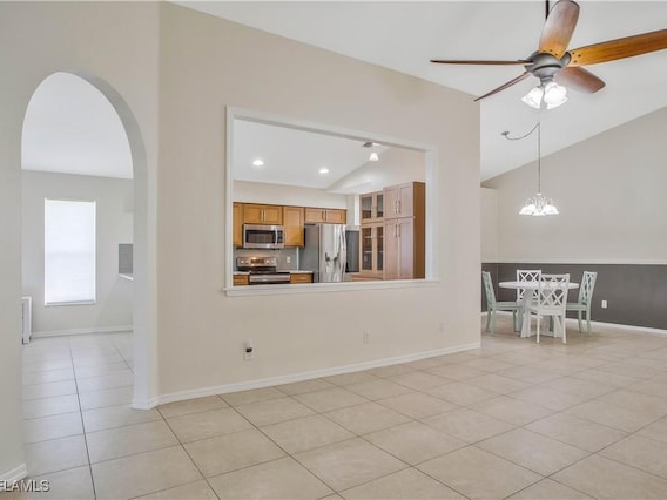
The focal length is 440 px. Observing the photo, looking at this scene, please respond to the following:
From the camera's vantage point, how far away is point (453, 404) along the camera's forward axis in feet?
11.0

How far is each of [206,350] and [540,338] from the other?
15.3 ft

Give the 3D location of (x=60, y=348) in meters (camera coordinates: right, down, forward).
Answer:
(-3.42, 1.23, 5.57)

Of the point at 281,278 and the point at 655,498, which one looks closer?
the point at 655,498

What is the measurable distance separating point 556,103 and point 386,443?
280 centimetres

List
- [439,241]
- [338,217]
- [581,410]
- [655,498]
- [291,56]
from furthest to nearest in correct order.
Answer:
[338,217] > [439,241] > [291,56] > [581,410] > [655,498]

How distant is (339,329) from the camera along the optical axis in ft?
14.0

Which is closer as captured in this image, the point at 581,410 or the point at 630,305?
the point at 581,410

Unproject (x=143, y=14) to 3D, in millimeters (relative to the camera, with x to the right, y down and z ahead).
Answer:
(-1396, -1735, 3260)

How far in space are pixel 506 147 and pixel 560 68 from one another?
4.12m

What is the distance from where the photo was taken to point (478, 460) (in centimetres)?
243

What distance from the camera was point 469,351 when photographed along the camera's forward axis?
17.0 feet

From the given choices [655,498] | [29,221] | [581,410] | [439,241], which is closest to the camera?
[655,498]

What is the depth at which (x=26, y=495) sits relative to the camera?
211cm

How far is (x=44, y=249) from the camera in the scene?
634 cm

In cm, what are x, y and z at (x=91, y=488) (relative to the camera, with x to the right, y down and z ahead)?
(-118, 117, 217)

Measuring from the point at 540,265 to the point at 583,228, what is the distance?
1.00m

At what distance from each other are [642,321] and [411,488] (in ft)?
20.5

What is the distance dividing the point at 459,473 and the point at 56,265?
635 cm

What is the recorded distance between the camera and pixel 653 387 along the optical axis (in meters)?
3.79

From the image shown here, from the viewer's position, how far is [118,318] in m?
6.84

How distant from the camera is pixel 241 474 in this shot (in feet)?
7.53

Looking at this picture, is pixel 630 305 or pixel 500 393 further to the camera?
pixel 630 305
